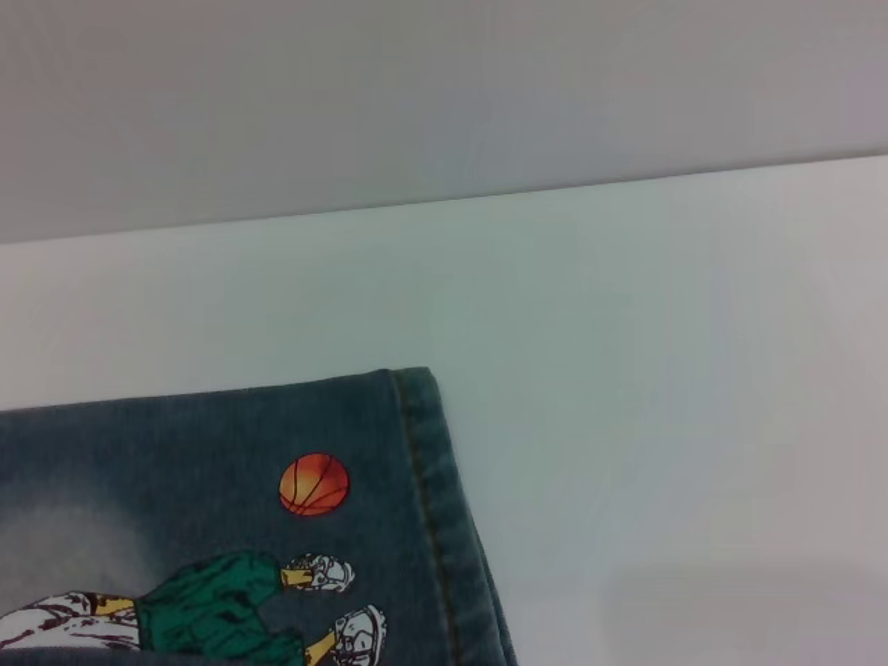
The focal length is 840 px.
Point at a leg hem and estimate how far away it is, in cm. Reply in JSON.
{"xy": [423, 459], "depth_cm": 33.8}
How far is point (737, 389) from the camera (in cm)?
35.6
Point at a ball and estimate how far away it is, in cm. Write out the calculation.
Pixel: (315, 483)
Edge pixels: (280, 484), (350, 484)
Apparent span = 350 - 280 = 70 px
Real span ≈ 2.8 cm
Depth = focal length · real span / apparent span = 840 · 2.8 / 70 = 33.6 cm
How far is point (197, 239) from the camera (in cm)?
43.3
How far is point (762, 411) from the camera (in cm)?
34.8
